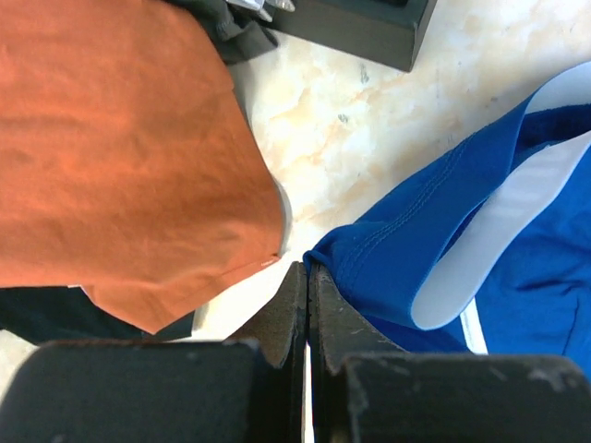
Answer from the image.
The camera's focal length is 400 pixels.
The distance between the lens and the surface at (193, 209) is 22.2 cm.
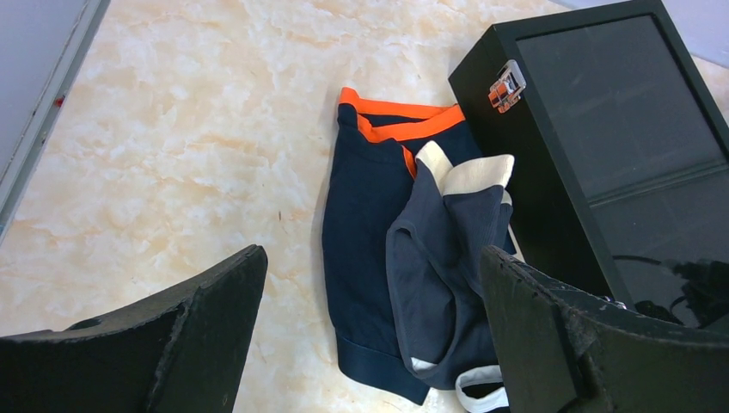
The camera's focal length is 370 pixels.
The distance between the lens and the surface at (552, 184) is 34.3 cm.
